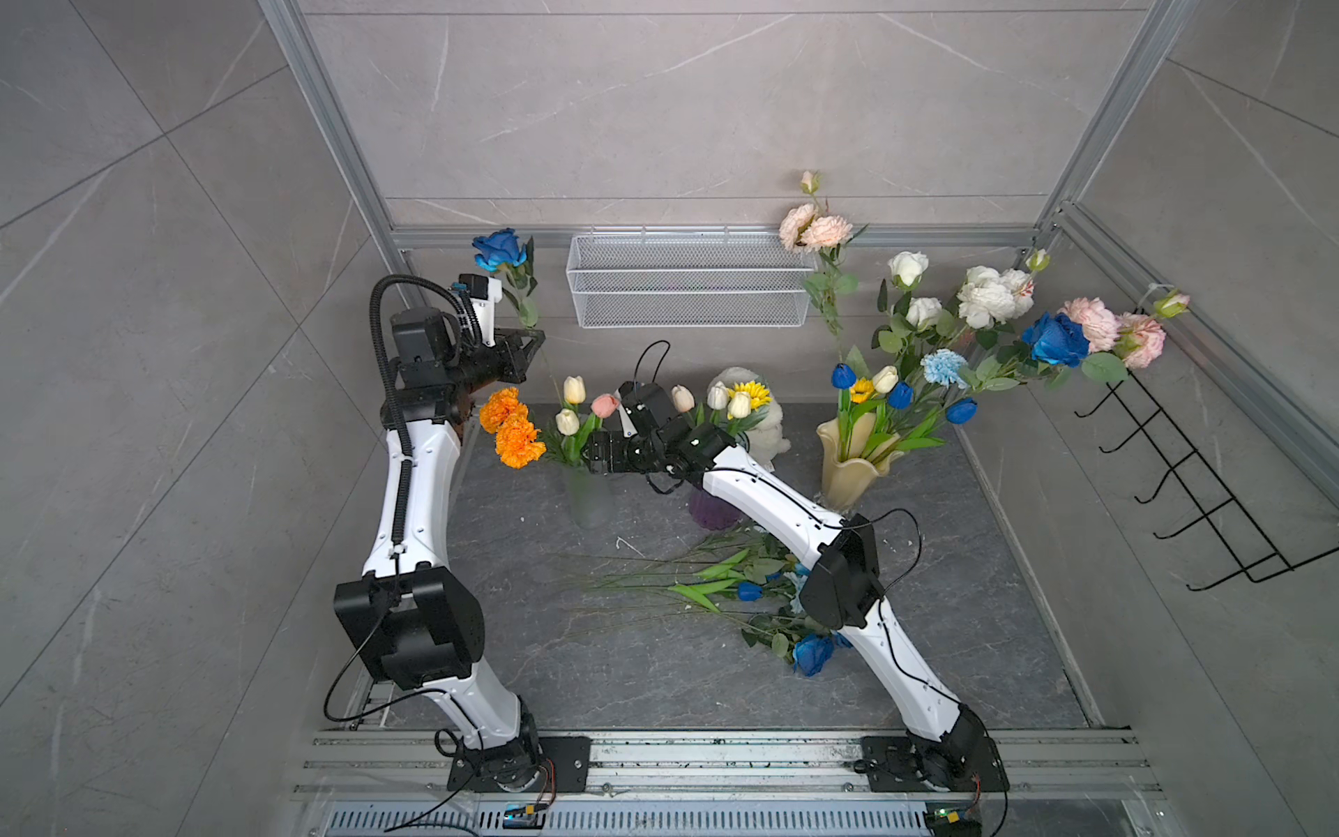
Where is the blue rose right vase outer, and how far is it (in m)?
(1054, 338), 0.610 m
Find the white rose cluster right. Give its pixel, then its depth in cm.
(988, 296), 73.0 cm
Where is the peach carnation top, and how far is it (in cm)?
(800, 227), 82.2 cm
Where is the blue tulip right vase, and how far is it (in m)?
(963, 411), 0.751 m
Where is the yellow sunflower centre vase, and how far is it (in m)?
(760, 395), 0.851 m
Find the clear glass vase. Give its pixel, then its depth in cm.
(593, 498), 104.4 cm
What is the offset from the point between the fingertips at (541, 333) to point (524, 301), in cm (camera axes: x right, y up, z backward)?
-1.3, 3.6, 4.3
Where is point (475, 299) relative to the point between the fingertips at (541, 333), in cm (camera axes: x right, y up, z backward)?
-5.4, 1.8, 11.5
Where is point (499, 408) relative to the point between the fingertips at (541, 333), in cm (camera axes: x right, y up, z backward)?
-5.2, -11.7, 3.2
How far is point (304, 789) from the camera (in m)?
0.747
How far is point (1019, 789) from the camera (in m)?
0.731
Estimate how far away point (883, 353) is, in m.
0.835
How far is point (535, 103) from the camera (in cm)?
78.3
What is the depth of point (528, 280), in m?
0.724
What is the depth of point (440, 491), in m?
0.526
